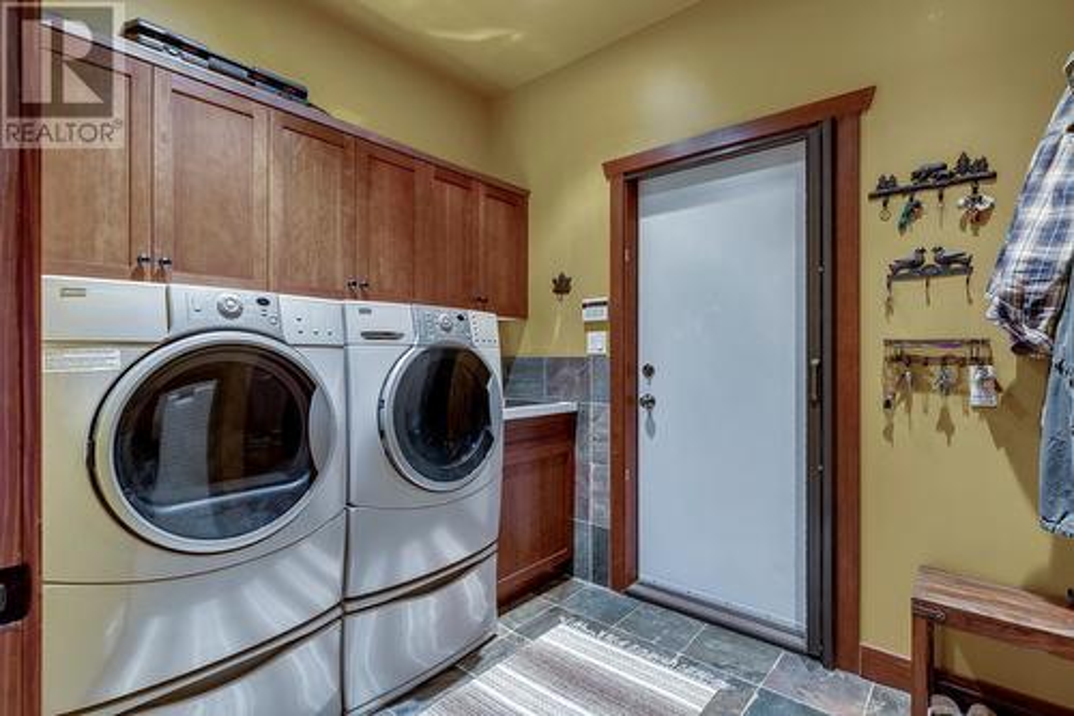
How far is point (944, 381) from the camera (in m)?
1.767
